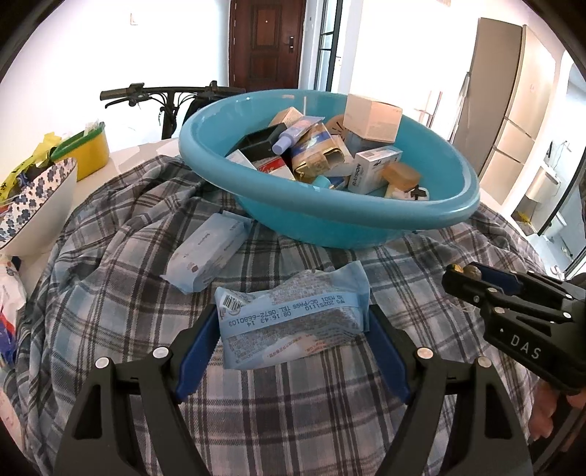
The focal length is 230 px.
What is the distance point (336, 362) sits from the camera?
0.486 ft

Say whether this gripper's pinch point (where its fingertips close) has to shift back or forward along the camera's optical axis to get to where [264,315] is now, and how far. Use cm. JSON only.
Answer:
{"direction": "back", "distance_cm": 3.6}

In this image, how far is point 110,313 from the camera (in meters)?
0.14

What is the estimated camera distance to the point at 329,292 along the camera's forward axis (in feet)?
0.35

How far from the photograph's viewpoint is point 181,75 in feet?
4.15

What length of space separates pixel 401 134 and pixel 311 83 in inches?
118.65

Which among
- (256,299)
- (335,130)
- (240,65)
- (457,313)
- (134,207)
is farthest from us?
(240,65)

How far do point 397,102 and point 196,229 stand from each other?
5.325 ft

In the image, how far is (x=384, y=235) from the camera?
174mm

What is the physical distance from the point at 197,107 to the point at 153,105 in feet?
1.75

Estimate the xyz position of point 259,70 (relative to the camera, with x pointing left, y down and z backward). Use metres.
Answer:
(0.561, -2.940, -2.875)

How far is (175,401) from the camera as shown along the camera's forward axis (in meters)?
0.05

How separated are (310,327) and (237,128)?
291mm

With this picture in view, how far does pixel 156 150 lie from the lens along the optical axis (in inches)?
14.13

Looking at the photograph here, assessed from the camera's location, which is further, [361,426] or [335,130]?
[335,130]

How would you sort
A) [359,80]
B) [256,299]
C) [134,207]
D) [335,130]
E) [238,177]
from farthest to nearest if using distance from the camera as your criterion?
1. [359,80]
2. [335,130]
3. [134,207]
4. [238,177]
5. [256,299]

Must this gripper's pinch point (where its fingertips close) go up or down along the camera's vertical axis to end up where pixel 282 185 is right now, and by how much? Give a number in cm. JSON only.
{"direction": "up", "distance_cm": 6.9}

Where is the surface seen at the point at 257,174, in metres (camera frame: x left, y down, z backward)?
(0.021, -0.043, -0.128)

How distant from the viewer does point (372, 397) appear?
0.13 m

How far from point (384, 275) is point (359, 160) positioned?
0.14m

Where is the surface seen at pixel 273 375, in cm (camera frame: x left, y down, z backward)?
(1.4, 9.1, -14.2)

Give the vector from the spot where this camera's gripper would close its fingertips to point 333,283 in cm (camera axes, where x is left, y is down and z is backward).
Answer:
(-2.0, -1.6, 2.0)

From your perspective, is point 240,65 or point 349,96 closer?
point 349,96

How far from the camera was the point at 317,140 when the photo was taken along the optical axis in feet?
0.76

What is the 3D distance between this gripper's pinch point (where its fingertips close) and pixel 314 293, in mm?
31

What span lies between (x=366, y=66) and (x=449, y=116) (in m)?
0.80

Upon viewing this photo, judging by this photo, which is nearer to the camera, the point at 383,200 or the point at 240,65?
the point at 383,200
